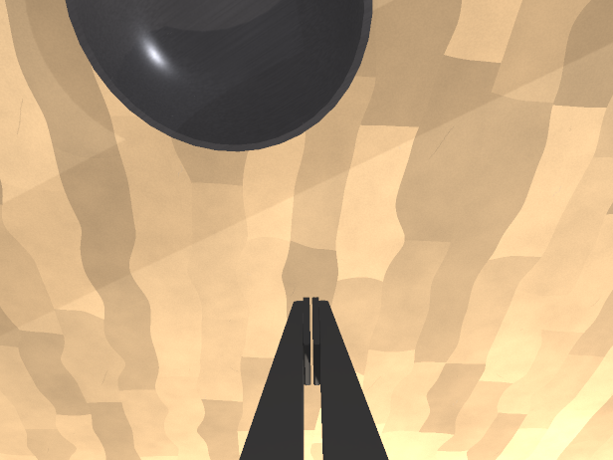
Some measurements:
How far off is the bowl at pixel (225, 57) from whoever took this picture? Answer in centimetres. No need to be exact. Just the number.
Answer:
18
Give me the depth of pixel (140, 47). Answer in centimetres. No need to be exact. Just the number.
Answer:
17
Looking at this photo, would you say pixel (75, 144) is nearer to the camera than pixel (574, 452)? Return a boolean.
Answer:
True
